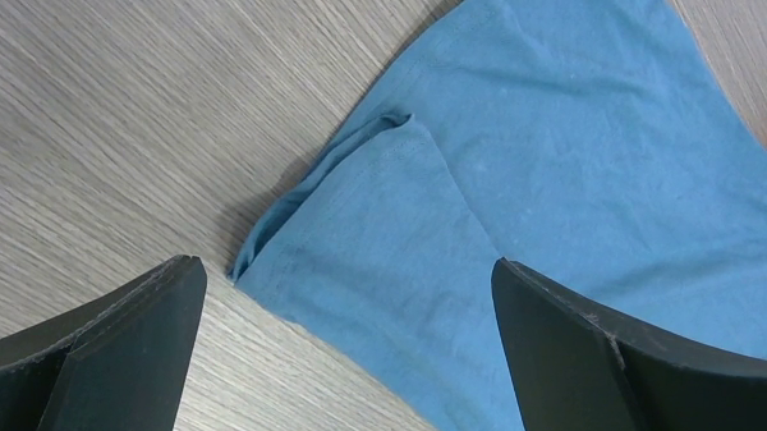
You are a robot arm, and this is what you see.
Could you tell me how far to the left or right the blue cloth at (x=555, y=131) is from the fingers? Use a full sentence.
The sideways correction needed to align the end effector with the blue cloth is 13.5 centimeters right.
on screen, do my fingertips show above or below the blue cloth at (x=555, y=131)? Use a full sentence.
In the shot, the fingertips are below the blue cloth at (x=555, y=131).
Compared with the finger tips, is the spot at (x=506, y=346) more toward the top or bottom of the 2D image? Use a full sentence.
The spot at (x=506, y=346) is nearer the bottom of the 2D image than the finger tips.
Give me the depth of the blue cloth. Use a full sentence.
In camera coordinates, the blue cloth has a depth of 33.3 centimeters.
